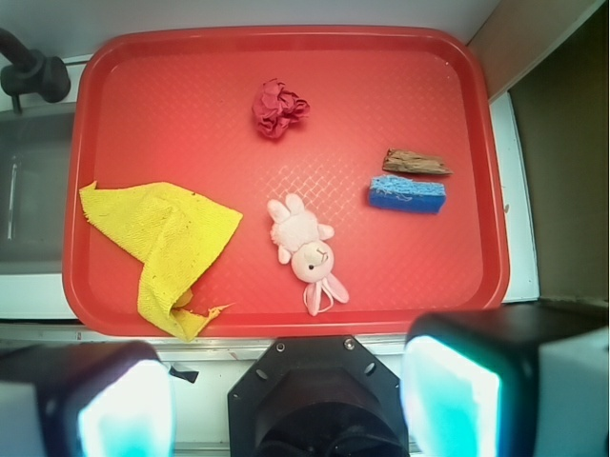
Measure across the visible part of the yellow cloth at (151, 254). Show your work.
True size ≈ 13.2 cm
Edge pixels: (141, 314), (164, 182)
Size in the image = √((164 − 141)² + (314 − 182)²) = 134 px
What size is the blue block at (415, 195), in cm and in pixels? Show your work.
True size ≈ 7.7 cm
Edge pixels: (370, 189), (445, 200)
Size in the image = √((445 − 370)² + (200 − 189)²) = 76 px
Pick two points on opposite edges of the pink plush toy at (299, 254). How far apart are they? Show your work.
True size ≈ 4.8 cm
Edge pixels: (280, 261), (328, 246)
Size in the image = √((328 − 280)² + (261 − 246)²) = 50 px
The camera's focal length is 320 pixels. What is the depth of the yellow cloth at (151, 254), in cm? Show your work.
Distance = focal length × true size / size in the image = 320 × 13.2 / 134 = 31.5 cm
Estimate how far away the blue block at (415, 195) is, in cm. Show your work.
Distance = focal length × true size / size in the image = 320 × 7.7 / 76 = 32.4 cm
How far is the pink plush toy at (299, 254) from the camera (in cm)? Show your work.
Distance = focal length × true size / size in the image = 320 × 4.8 / 50 = 30.7 cm
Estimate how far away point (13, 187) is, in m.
0.332
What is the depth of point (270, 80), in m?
0.338
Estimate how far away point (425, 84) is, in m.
0.342
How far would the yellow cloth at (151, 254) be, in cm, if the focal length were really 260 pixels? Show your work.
Distance = focal length × true size / size in the image = 260 × 13.2 / 134 = 25.6 cm
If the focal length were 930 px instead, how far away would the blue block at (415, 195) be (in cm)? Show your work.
Distance = focal length × true size / size in the image = 930 × 7.7 / 76 = 94.2 cm
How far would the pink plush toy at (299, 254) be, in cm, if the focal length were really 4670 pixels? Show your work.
Distance = focal length × true size / size in the image = 4670 × 4.8 / 50 = 448.3 cm
